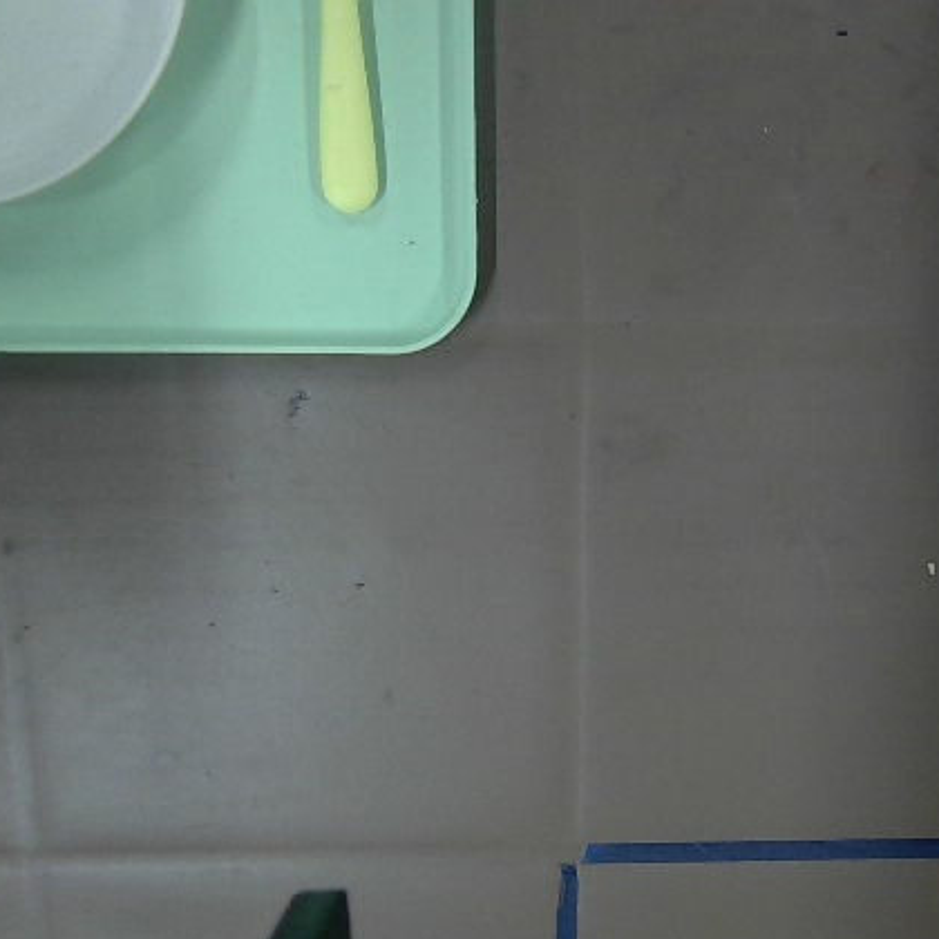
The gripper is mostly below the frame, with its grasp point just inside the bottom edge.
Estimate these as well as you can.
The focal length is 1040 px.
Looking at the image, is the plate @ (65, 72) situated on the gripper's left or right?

left

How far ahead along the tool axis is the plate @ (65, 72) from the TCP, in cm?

26.8

